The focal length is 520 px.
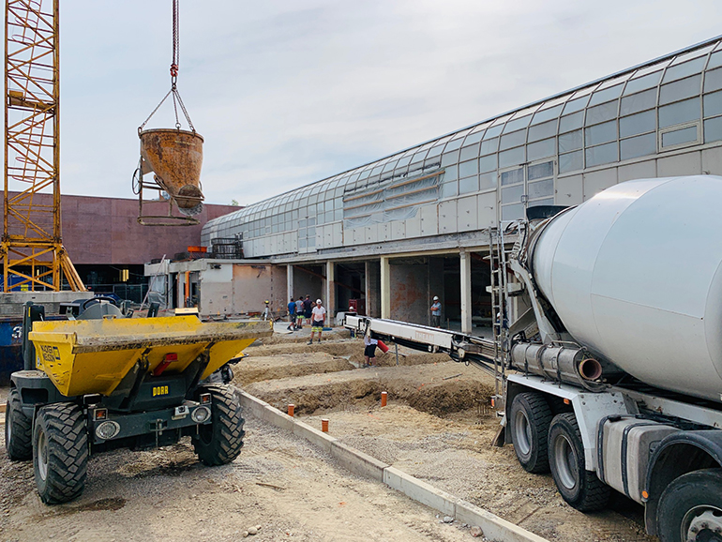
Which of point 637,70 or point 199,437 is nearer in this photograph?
point 199,437

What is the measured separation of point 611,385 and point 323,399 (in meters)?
6.93

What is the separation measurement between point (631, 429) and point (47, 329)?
6.33 m

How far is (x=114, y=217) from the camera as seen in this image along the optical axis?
41.6m

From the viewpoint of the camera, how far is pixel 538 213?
7758 millimetres

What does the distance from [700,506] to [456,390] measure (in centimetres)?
794

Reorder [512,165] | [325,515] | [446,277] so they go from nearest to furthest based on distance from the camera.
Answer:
[325,515] < [512,165] < [446,277]

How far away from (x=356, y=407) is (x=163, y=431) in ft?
17.3

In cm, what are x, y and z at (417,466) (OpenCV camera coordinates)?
(75, 260, 695)

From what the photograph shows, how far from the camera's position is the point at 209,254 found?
3553 cm

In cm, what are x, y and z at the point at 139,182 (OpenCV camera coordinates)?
(-427, -171, 1008)

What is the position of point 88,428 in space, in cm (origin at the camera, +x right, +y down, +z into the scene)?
(-312, 180, 598)

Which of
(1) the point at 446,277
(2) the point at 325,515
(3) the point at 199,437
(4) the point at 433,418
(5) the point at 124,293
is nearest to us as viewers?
(2) the point at 325,515

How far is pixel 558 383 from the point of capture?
6105 millimetres

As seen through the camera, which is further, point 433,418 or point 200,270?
point 200,270

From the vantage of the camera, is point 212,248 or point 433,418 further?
point 212,248

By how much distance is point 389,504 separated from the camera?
5.95 metres

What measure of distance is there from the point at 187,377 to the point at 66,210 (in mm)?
39461

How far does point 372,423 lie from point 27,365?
544 centimetres

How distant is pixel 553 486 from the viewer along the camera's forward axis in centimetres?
620

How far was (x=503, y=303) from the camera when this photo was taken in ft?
25.8

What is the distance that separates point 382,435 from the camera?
8.48m

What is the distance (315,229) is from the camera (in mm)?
29125
